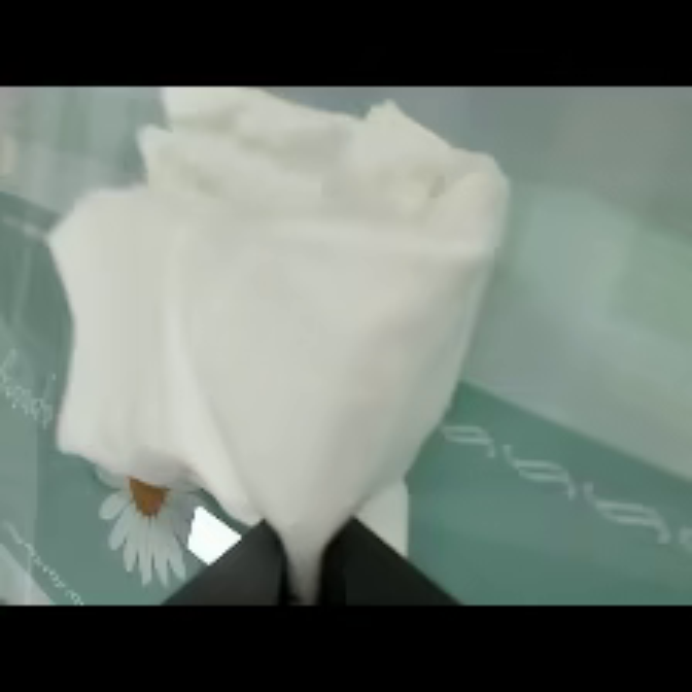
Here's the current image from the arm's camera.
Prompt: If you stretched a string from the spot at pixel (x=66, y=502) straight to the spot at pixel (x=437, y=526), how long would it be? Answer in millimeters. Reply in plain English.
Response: Taking depth into account, the spot at pixel (x=66, y=502) and the spot at pixel (x=437, y=526) are 307 mm apart.

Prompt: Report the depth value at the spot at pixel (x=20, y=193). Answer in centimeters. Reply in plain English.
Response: Looking through the camera, the spot at pixel (x=20, y=193) is about 52.9 cm away.

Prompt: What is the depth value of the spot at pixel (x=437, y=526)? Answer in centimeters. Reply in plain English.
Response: The range from the camera to the spot at pixel (x=437, y=526) is 29.8 cm.

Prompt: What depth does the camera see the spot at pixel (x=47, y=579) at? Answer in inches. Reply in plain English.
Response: The range from the camera to the spot at pixel (x=47, y=579) is 20.1 in.

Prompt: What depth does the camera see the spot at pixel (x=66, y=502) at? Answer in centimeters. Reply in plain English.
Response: Seen from the camera, the spot at pixel (x=66, y=502) lies at a depth of 50.6 cm.

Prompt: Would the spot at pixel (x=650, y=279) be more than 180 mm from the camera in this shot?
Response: yes

